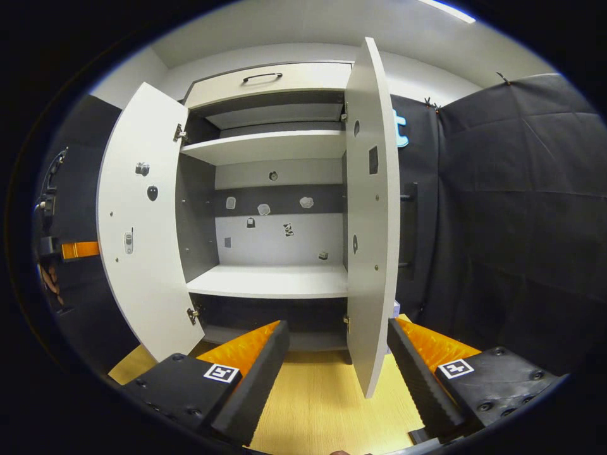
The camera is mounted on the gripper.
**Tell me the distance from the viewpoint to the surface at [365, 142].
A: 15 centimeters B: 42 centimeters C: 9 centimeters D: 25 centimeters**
D

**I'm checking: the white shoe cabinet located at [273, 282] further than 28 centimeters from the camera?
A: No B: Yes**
B

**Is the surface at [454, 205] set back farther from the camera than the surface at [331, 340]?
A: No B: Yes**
B

